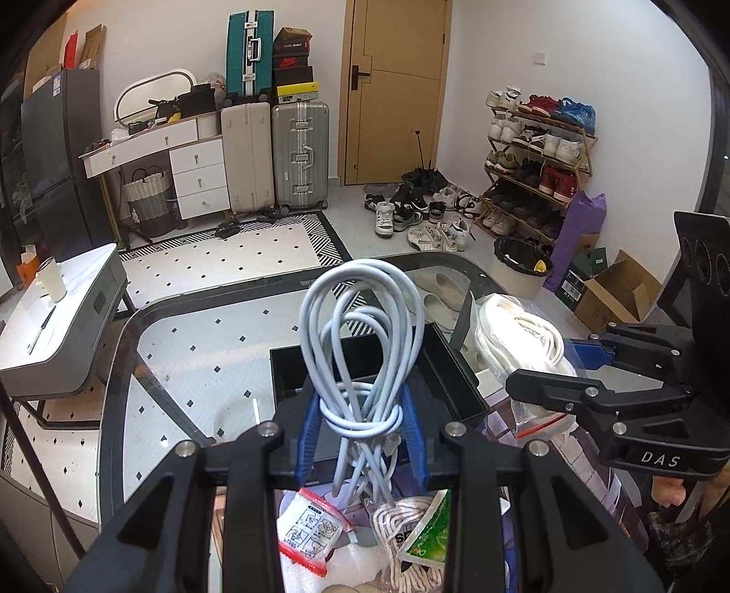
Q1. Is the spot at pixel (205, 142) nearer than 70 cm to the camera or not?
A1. No

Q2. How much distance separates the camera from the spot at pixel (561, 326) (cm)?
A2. 105.2 cm

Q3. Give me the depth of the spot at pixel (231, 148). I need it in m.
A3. 1.326 m

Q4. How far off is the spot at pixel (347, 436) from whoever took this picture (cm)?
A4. 9.5 cm

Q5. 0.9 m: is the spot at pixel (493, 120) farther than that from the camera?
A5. Yes

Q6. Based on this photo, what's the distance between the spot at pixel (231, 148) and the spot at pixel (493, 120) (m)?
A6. 1.587 m

